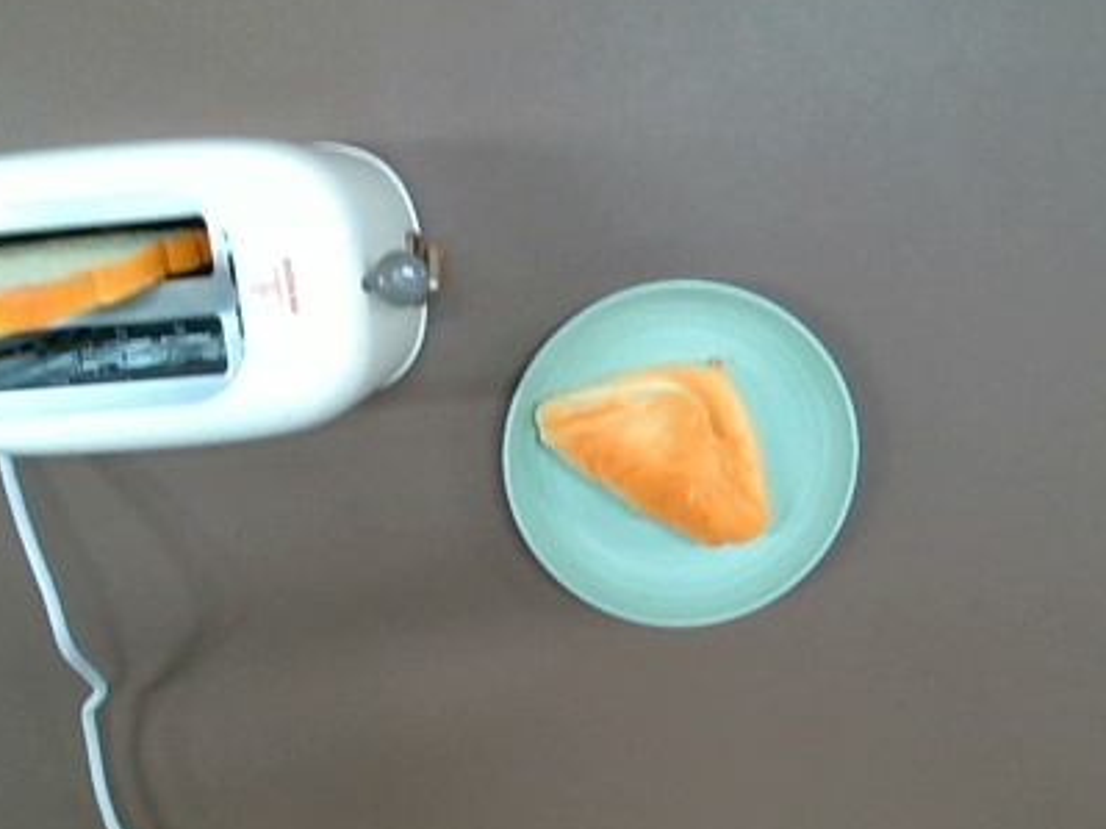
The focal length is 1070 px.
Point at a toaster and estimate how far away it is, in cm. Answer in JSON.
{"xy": [300, 320], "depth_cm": 45.0}
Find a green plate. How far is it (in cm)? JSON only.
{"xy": [627, 564], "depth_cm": 63.3}
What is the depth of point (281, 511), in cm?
64.2
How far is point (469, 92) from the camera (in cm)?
57.8
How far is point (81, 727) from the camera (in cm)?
68.4
